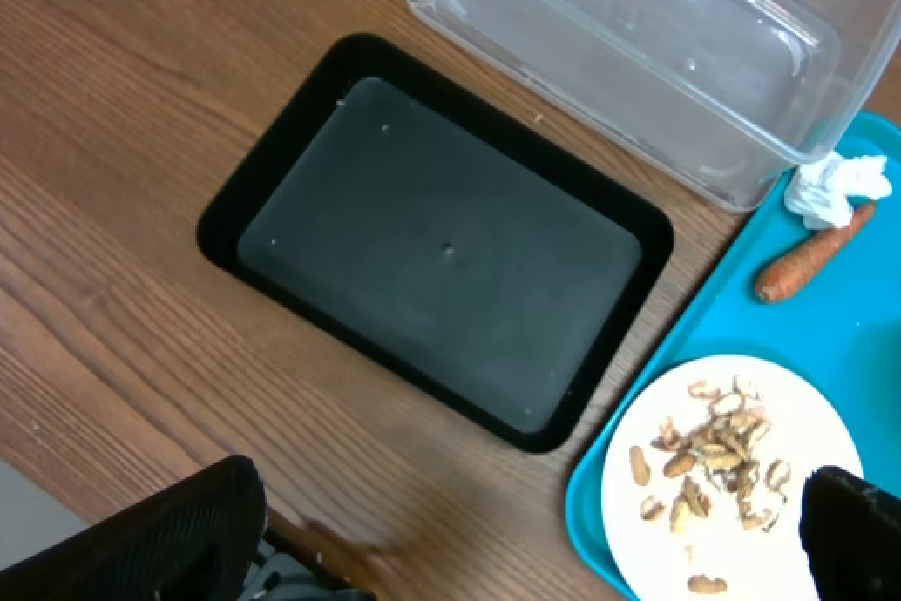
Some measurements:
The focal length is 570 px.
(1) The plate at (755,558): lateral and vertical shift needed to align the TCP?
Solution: Right 151 millimetres; down 262 millimetres
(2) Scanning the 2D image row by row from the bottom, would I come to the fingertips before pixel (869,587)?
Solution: No
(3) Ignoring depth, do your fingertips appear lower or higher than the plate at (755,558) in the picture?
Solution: Higher
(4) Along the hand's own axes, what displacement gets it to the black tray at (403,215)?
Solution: Left 92 millimetres; down 57 millimetres; forward 310 millimetres
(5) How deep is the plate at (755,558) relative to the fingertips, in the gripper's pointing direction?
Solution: 193 millimetres
